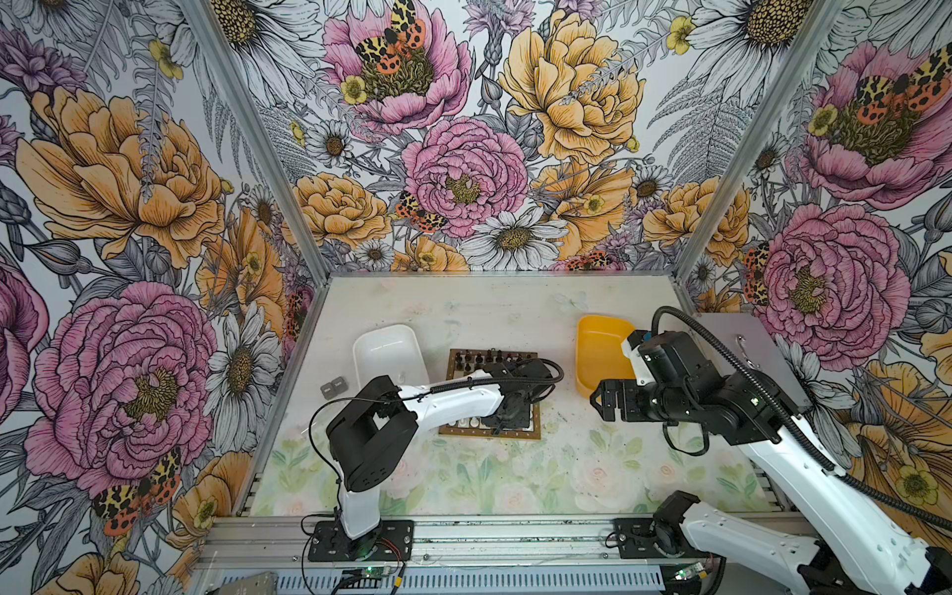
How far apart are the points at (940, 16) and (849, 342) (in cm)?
52.5
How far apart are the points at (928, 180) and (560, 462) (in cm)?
80.1
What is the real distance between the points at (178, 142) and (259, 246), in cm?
29.4
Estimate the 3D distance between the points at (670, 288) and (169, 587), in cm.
141.1
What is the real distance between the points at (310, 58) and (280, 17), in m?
0.08
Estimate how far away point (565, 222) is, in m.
1.14
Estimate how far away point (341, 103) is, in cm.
88.3
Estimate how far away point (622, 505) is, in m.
0.80
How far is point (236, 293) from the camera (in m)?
0.86
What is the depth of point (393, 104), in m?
0.89
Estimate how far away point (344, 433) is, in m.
0.49
